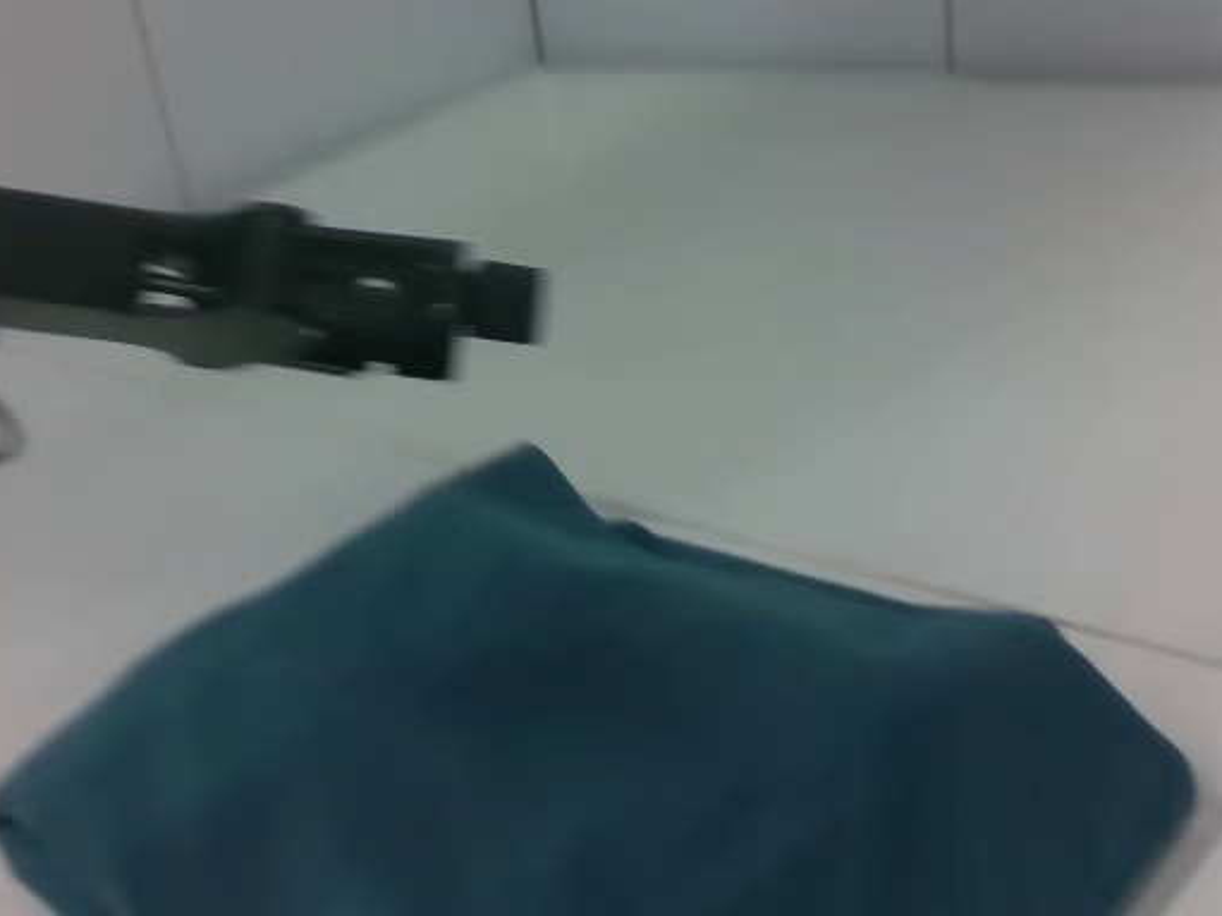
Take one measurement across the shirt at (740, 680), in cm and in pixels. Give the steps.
True span ≈ 31.6 cm
Opposite edges: (120, 680), (1106, 680)
Span in the image = 1106 - 120 = 986 px
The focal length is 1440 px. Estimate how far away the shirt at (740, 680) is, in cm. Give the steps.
Depth = focal length * true span / span in the image = 1440 * 31.6 / 986 = 46.2 cm
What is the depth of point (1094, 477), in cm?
52.5
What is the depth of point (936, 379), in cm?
61.7
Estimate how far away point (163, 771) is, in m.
0.45
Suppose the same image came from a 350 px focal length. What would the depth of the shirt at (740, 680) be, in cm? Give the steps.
Depth = focal length * true span / span in the image = 350 * 31.6 / 986 = 11.2 cm
